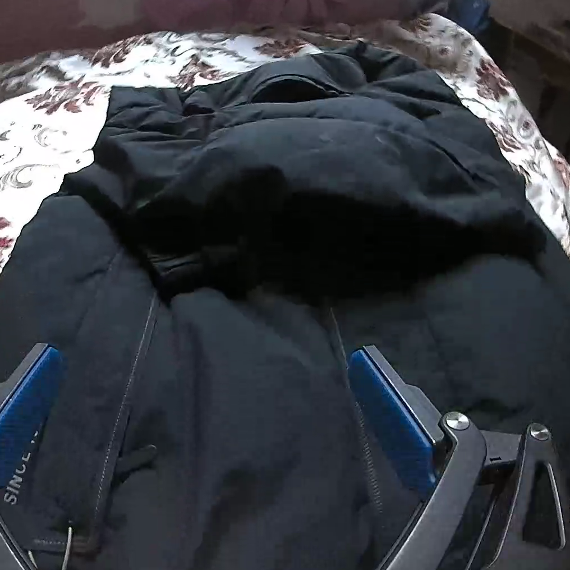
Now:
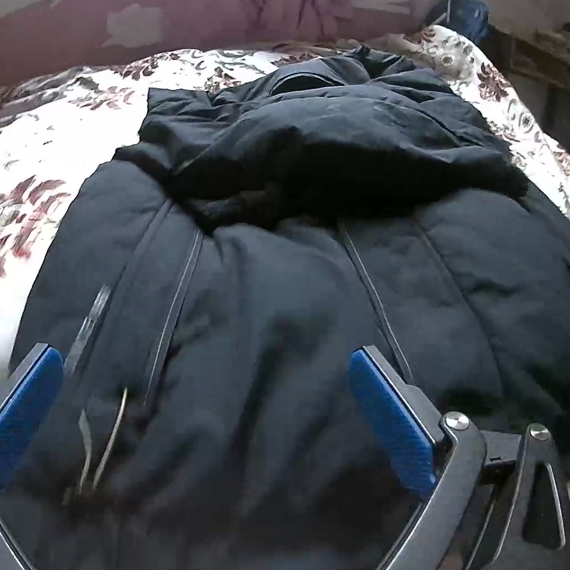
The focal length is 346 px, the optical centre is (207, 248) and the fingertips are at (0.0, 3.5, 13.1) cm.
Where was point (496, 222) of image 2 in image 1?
[507, 301]
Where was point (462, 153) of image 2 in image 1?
[478, 208]
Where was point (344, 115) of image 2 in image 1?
[338, 149]
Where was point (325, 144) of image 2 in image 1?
[314, 194]
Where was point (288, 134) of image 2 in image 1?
[267, 177]
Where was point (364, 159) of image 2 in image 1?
[360, 214]
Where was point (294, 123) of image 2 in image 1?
[276, 161]
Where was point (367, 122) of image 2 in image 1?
[367, 160]
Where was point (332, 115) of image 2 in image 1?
[325, 149]
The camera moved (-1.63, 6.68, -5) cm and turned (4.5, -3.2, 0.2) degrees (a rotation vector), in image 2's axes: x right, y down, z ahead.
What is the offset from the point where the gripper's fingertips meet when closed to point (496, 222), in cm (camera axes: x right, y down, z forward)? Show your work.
Match in image 1: (507, 301)
Lens distortion: too large to triangulate
Depth by eye ≈ 18.2 cm
Right of the camera ≈ 20.7 cm
Down from the camera ≈ -1.9 cm
From the fingertips = (right, down, depth) − fingertips = (20.7, -1.9, 18.2) − (0.0, 3.5, 13.1) = (20.7, -5.4, 5.1) cm
Between the fingers? no
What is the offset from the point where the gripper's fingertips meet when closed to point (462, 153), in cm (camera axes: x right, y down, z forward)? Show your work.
Match in image 1: (478, 208)
Lens distortion: too large to triangulate
Depth by eye ≈ 22.9 cm
Right of the camera ≈ 22.0 cm
Down from the camera ≈ -8.2 cm
From the fingertips = (right, down, depth) − fingertips = (22.0, -8.2, 22.9) − (0.0, 3.5, 13.1) = (22.0, -11.7, 9.8) cm
Between the fingers? no
